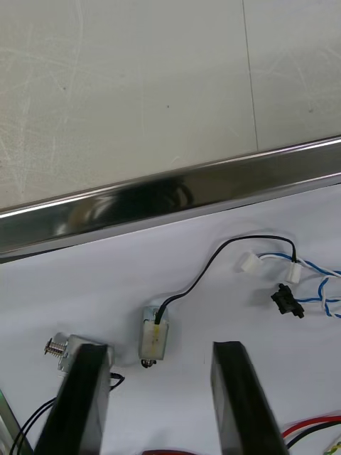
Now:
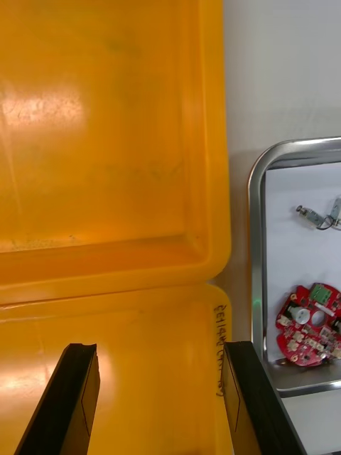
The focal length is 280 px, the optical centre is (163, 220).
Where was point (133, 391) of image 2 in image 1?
out of view
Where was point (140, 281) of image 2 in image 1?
out of view
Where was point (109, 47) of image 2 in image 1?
out of view
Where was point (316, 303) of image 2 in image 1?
out of view
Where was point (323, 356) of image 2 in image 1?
out of view
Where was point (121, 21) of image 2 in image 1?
out of view
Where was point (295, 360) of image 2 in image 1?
out of view
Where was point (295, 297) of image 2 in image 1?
out of view
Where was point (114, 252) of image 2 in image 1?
out of view
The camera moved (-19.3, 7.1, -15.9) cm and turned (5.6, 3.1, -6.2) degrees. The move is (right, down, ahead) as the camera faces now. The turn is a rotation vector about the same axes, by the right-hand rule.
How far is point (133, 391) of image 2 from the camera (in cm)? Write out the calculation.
In image 1: out of view, so can't triangulate
Depth ≈ 29.7 cm
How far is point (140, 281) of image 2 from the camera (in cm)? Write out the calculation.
In image 1: out of view, so can't triangulate
Depth ≈ 20.4 cm
